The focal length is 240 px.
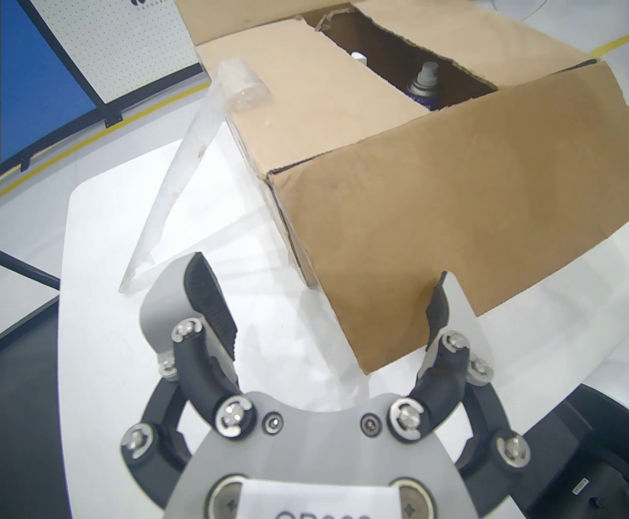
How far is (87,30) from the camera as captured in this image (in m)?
1.26

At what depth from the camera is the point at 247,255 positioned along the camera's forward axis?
0.29m

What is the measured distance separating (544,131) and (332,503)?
0.758 feet

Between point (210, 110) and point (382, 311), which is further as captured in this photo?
point (210, 110)

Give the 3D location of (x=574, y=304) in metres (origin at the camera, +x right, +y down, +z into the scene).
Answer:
(0.264, 0.046, 0.223)

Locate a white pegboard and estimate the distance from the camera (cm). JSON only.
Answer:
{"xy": [113, 43], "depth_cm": 137.6}

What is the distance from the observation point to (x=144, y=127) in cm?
156.5

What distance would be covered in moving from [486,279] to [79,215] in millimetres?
547

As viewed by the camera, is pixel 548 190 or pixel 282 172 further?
pixel 548 190

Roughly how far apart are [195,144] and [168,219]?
0.658 ft

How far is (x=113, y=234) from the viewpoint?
33.5cm

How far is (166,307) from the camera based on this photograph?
0.258ft

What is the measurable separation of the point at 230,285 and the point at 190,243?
0.306ft

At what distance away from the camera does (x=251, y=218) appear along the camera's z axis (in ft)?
1.05

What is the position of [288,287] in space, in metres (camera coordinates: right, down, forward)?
(-0.035, 0.031, 0.269)

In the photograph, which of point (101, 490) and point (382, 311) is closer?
point (382, 311)

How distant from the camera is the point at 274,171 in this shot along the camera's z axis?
5.06 inches

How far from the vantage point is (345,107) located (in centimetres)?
15.5
